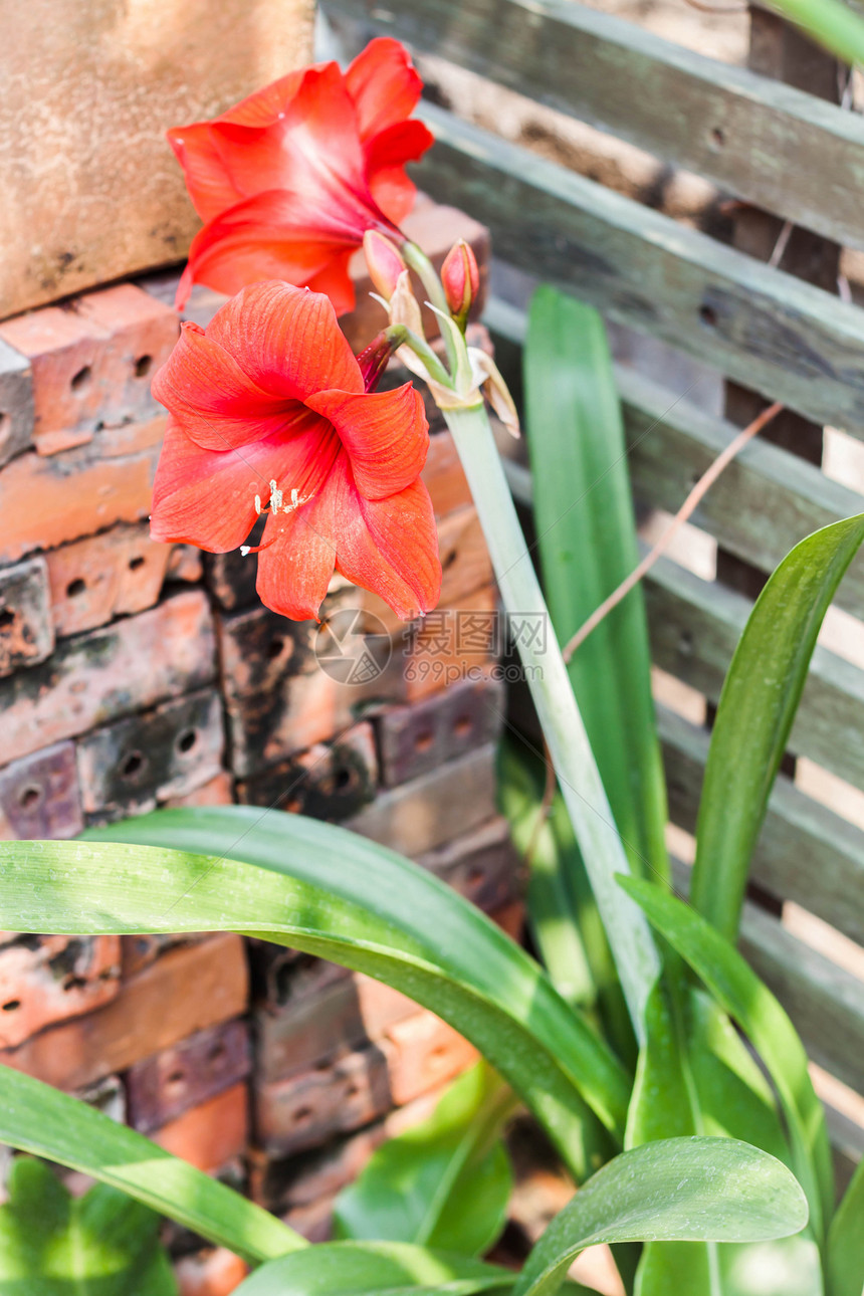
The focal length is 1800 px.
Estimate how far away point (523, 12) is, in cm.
106.4
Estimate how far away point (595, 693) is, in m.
1.028
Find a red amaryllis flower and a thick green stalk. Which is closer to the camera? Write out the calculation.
Red amaryllis flower: at (295, 456), depth ≈ 75.8 cm
Thick green stalk: at (558, 705), depth ≈ 85.2 cm
Comparison: 75.8 < 85.2
Closer to the camera: red amaryllis flower
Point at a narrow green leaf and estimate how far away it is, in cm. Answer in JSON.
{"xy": [592, 560], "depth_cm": 103.6}
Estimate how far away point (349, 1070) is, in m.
1.125
